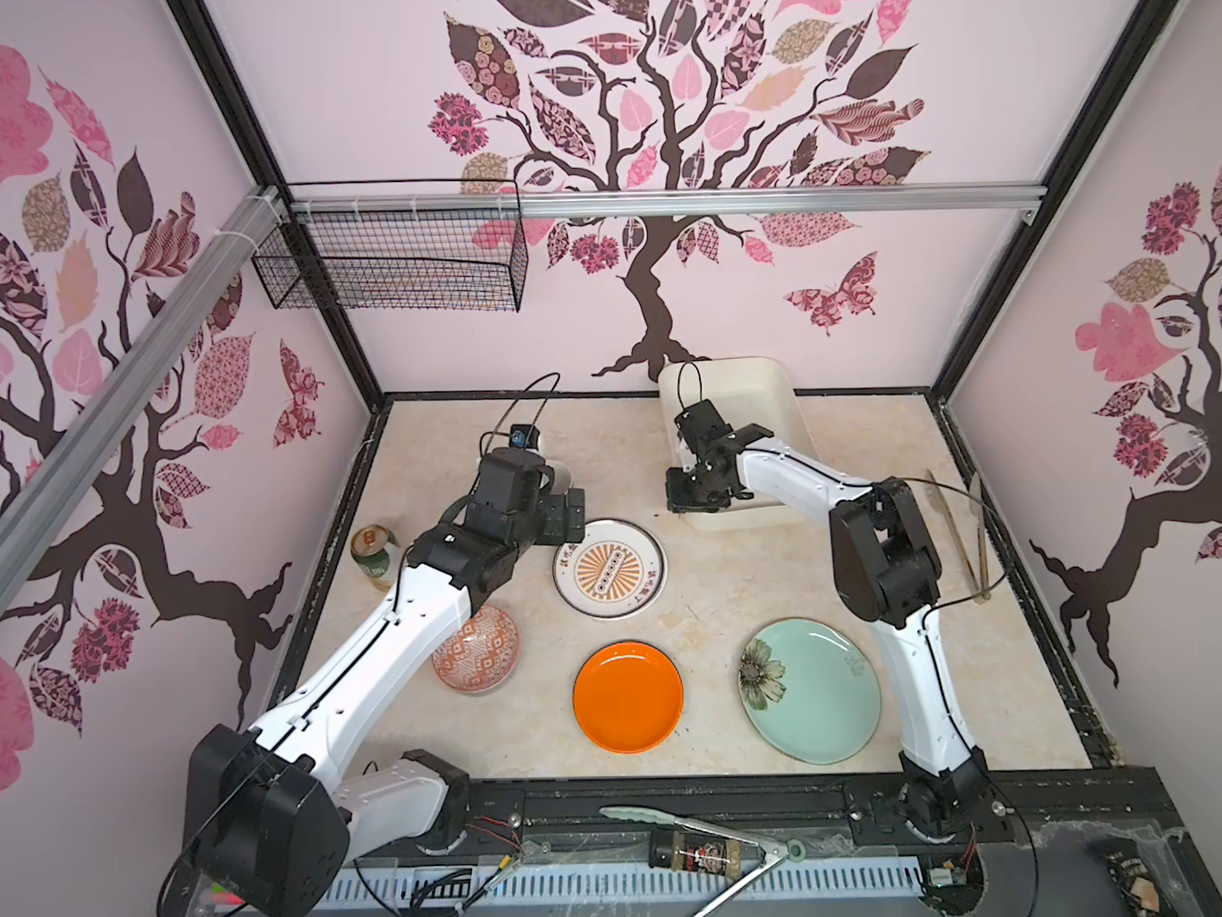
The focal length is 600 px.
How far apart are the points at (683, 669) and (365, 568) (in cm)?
49.5
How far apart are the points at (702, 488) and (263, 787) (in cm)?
61.4
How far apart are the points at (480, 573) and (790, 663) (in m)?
0.538
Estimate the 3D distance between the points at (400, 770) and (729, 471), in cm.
50.3
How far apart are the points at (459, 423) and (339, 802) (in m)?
0.788
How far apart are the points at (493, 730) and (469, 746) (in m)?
0.036
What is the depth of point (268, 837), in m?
0.386
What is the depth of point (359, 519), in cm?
104.9
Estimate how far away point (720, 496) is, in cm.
89.8
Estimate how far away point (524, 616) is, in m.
0.936
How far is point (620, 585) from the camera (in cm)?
95.1
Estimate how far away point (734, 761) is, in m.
0.805
